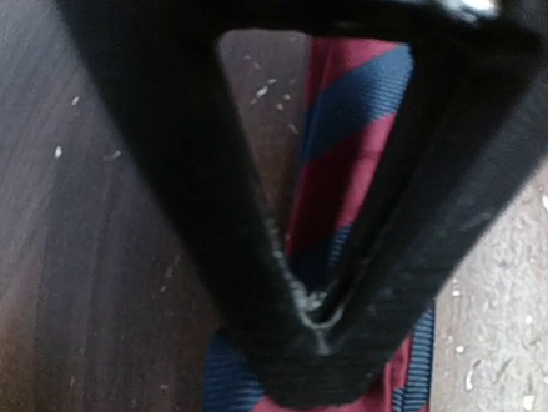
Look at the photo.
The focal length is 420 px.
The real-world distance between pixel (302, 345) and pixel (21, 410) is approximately 10.6cm.
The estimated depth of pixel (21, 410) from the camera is 10.6cm.
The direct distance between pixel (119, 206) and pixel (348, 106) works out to 7.4cm.
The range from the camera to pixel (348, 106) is 10.6cm.
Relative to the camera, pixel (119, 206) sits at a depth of 12.5cm.
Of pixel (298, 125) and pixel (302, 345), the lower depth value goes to pixel (302, 345).
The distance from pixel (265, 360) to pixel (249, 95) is 9.4cm.
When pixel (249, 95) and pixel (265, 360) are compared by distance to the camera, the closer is pixel (265, 360).
